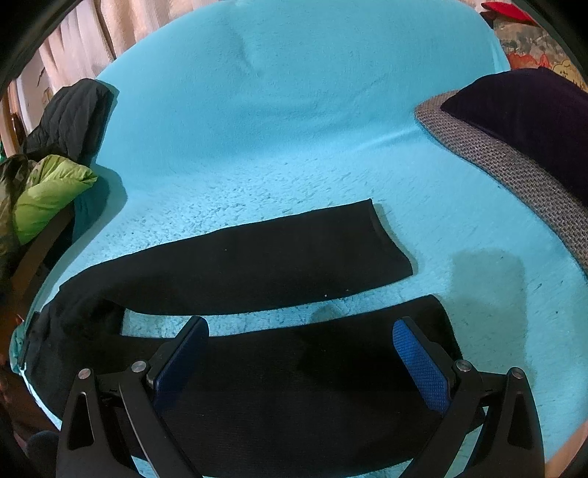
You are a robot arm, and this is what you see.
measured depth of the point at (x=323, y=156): 0.417 m
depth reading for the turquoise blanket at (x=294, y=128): 0.456 m
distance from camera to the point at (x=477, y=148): 0.282 m
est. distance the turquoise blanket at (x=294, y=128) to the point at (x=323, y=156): 0.115 m
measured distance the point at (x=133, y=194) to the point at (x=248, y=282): 0.579 m
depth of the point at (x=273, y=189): 0.350 m
